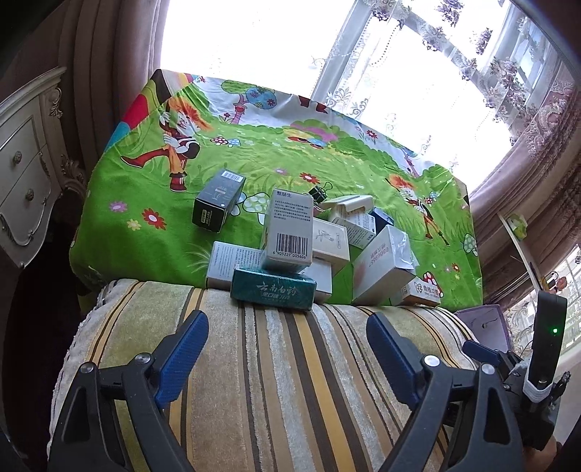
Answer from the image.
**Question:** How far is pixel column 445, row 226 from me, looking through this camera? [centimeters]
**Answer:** about 51.7 centimeters

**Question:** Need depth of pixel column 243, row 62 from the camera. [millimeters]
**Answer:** about 526 millimeters

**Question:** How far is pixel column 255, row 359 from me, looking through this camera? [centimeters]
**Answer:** about 13.6 centimeters

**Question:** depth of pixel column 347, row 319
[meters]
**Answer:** about 0.196 meters

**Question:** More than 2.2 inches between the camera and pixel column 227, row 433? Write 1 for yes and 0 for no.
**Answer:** 1

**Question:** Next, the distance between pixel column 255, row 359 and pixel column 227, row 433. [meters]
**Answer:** about 0.055 meters

